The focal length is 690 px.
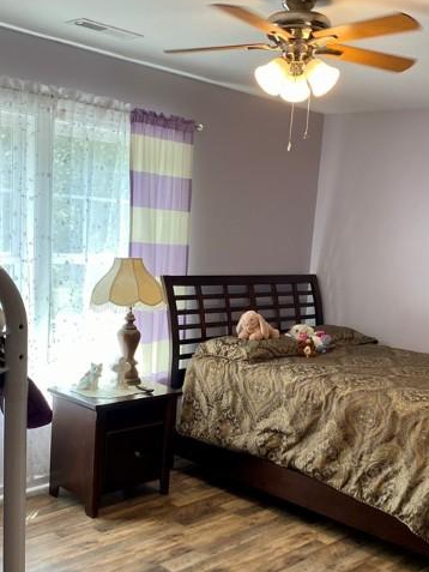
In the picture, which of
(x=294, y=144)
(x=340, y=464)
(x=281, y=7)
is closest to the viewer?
(x=281, y=7)

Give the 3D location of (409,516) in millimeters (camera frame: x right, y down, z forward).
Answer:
(873, 1031, 3023)

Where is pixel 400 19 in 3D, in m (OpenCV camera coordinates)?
(0.60, -0.85, 2.27)

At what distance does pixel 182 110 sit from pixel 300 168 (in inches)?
47.2

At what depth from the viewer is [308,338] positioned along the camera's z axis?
14.2ft

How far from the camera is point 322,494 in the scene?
11.3 ft

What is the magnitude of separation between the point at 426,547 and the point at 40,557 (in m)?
1.73

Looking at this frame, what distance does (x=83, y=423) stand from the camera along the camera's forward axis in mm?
3511

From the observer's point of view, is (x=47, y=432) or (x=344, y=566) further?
(x=47, y=432)

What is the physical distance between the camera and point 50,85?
3674 millimetres

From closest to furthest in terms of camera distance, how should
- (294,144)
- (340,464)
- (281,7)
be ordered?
(281,7), (340,464), (294,144)

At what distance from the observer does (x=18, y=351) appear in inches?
53.5

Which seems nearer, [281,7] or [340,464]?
[281,7]

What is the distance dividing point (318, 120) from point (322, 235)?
858mm

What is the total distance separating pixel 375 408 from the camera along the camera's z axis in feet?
10.9

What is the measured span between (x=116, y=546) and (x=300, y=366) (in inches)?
55.3

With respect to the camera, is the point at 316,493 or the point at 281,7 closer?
the point at 281,7

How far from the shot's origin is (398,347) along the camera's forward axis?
194 inches

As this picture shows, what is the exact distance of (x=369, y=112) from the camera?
5.04m

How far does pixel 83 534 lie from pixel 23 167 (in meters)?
1.84

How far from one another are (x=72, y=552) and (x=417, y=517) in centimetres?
156

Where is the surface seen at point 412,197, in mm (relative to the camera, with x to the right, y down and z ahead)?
(1383, -614, 4848)

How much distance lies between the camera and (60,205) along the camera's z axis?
3.72 m
